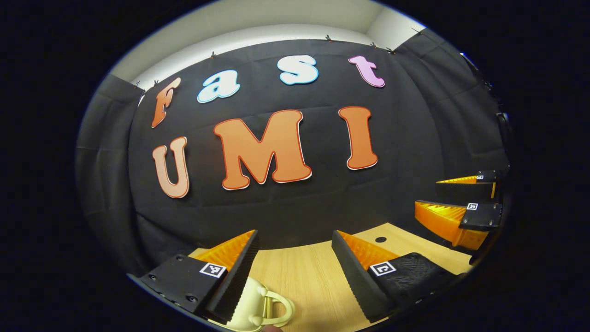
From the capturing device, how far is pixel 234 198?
0.536 meters

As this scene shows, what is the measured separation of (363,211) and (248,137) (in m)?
0.614

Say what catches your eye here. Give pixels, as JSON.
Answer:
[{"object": "suitcase", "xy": [252, 299]}, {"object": "light wooden table", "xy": [313, 276]}]

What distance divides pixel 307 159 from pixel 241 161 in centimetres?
24.6

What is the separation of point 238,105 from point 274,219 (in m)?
0.548

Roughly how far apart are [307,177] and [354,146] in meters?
0.236

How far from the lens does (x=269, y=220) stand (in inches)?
22.00

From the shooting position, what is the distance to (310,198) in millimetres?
575

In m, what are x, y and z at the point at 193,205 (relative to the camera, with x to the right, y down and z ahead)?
(-0.438, 0.181, 0.511)

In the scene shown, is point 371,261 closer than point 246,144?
Yes

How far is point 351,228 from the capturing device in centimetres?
60.4

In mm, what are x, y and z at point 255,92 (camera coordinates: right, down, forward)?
(-159, -355, 514)

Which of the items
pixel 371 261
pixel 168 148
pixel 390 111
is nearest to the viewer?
pixel 371 261

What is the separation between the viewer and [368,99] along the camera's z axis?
1.798 feet

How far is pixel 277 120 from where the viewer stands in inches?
20.44

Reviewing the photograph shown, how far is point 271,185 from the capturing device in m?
0.546

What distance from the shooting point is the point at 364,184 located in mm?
595

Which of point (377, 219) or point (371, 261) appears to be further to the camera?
point (377, 219)
